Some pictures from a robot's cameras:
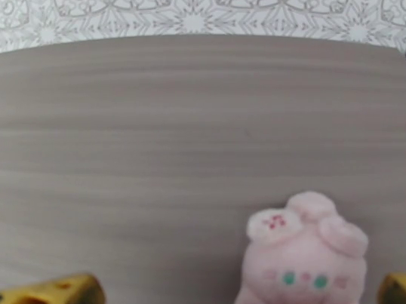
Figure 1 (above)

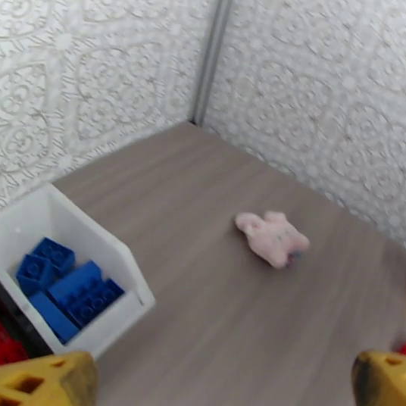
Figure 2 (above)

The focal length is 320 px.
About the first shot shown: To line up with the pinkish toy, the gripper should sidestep right.
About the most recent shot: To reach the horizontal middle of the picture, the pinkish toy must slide left.
